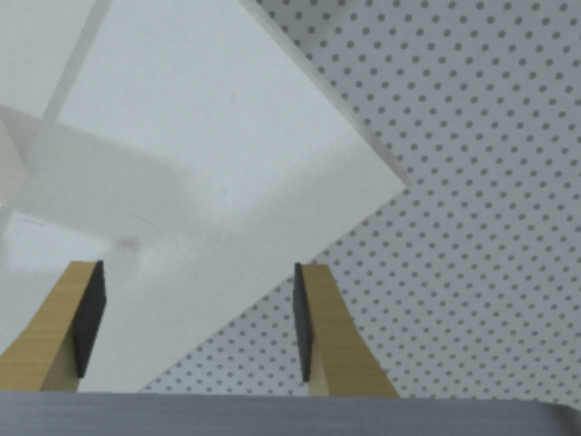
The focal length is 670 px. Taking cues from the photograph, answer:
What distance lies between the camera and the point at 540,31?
940 millimetres

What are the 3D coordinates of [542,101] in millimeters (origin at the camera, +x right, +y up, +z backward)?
(346, 162, -986)

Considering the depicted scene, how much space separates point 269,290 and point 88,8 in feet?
0.44

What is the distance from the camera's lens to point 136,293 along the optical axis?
0.28 metres

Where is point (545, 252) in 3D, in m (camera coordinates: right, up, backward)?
(0.394, -0.054, -1.102)

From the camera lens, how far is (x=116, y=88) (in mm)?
240

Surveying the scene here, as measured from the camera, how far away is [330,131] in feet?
0.84

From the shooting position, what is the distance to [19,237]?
265mm

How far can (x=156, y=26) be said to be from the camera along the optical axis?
0.759ft

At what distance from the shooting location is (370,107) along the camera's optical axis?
38.11 inches

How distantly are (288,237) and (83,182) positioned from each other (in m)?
0.09

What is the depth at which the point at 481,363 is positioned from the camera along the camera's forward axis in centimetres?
119.8

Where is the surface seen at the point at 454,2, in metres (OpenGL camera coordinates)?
(0.211, 0.281, -0.912)

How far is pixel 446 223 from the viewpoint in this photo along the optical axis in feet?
3.49
